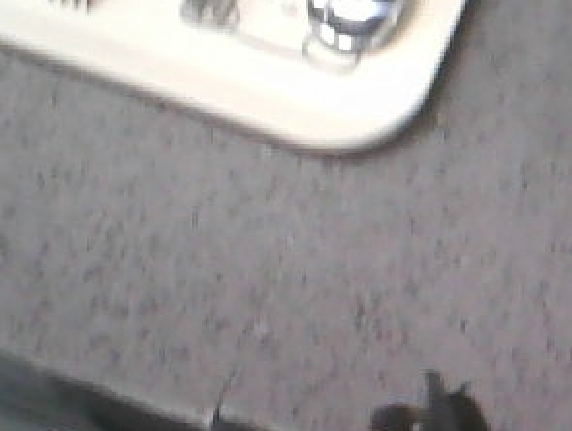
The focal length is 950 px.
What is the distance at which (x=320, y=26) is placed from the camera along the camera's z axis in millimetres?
339

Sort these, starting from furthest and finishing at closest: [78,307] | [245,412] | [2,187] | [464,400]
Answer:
[2,187], [78,307], [245,412], [464,400]

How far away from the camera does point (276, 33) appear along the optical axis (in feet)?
1.122

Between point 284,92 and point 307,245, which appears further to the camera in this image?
point 284,92

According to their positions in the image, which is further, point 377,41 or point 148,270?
point 377,41

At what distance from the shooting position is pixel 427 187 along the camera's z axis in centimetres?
30.9

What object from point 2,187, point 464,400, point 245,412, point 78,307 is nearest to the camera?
point 464,400

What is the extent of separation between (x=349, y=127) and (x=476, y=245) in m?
0.057

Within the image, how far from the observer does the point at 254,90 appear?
0.331m

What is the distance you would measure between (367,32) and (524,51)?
0.056 meters

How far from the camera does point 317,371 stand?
285 mm

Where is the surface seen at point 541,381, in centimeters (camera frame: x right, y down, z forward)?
(7.5, 4.9, 27.6)

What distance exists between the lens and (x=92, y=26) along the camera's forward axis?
1.150ft

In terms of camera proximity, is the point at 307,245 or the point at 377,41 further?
the point at 377,41

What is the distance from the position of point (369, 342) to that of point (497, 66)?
0.110m

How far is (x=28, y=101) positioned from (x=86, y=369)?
99mm

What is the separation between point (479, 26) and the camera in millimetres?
336

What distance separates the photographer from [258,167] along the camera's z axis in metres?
0.319

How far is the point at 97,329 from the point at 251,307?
46mm

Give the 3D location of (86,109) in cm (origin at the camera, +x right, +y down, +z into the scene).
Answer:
(-6.7, -3.6, 33.6)

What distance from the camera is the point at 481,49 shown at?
332 millimetres

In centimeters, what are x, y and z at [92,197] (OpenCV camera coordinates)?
(-6.2, -0.6, 32.1)

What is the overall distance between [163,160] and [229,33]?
54 millimetres
